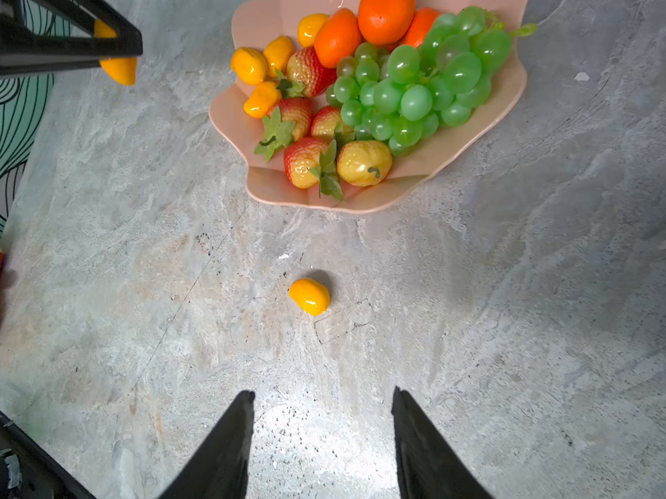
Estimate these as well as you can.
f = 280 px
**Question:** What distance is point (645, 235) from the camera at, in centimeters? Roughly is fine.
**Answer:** 20 cm

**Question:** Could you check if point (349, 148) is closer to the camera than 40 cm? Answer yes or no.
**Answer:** yes

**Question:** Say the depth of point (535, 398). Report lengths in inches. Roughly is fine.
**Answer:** 8 in

